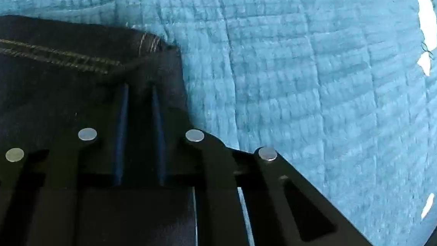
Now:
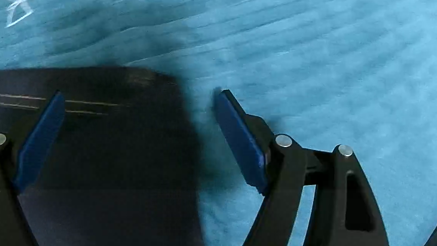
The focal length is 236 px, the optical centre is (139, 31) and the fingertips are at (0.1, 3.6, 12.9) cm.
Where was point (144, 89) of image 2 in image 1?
[148, 52]
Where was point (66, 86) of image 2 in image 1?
[70, 39]
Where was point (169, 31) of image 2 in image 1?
[176, 5]
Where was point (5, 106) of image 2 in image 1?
out of view
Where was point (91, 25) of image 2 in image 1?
out of view
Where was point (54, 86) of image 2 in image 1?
[56, 37]
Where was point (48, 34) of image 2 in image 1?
out of view
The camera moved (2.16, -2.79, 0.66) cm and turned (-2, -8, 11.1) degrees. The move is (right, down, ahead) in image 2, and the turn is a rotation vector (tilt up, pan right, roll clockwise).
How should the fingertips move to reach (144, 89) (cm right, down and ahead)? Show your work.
In image 1: (148, 52)
Lens distortion: small
With the camera's turn undone = (148, 52) rotated by (2, 8, -11.1) degrees = (184, 39)
Disparity in y = 39 - 89 = -50 px
Pixels from centre = 39 - 31 = 8 px
Depth = (focal length * move down - pixels from centre * move ahead) / disparity = (236 * (-2.79) - 8 * 0.66) / (-50) = (-658.44 - 5.28) / (-50) = -663.72 / (-50) = 13.3 cm
Right of the camera = (x - centre x) * depth / focal length = (144 - 139) * 13.3 / 236 = 0.3 cm
Down from the camera = (y - centre y) * depth / focal length = (89 - 31) * 13.3 / 236 = 3.3 cm
From the fingertips = (right, down, depth) - fingertips = (0.3, 3.3, 13.3) - (0.1, 3.6, 12.9) = (0.2, -0.3, 0.4) cm
Is that point where the fingertips would close? yes
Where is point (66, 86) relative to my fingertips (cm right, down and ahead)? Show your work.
In image 1: (70, 39)
Lens distortion: small
With the camera's turn undone = (70, 39) rotated by (2, 8, -11.1) degrees = (106, 40)
Disparity in y = 40 - 86 = -46 px
Pixels from centre = 40 - 31 = 9 px
Depth = (focal length * move down - pixels from centre * move ahead) / disparity = (236 * (-2.79) - 9 * 0.66) / (-46) = (-658.44 - 5.94) / (-46) = -664.38 / (-46) = 14.4 cm
Right of the camera ~ -4.7 cm
Down from the camera ~ 3.5 cm
From the fingertips = (right, down, depth) - fingertips = (-4.7, 3.5, 14.4) - (0.1, 3.6, 12.9) = (-4.8, -0.1, 1.5) cm
Is that point where the fingertips would close? maybe
